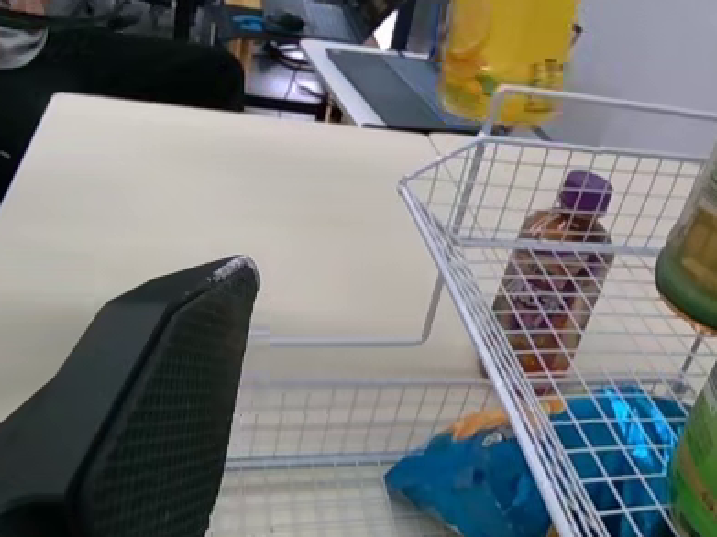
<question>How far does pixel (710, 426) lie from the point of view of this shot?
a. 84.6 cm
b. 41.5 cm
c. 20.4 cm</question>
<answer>c. 20.4 cm</answer>
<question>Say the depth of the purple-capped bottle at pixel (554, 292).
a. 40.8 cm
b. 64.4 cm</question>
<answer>a. 40.8 cm</answer>
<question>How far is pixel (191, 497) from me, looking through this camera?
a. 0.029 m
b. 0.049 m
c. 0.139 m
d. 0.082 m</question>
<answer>d. 0.082 m</answer>
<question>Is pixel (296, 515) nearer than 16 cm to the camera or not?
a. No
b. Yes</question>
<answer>a. No</answer>
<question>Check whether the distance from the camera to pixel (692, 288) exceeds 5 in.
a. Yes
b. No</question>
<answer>a. Yes</answer>
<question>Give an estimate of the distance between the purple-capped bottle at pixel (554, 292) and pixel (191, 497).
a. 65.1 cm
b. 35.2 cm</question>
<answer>b. 35.2 cm</answer>
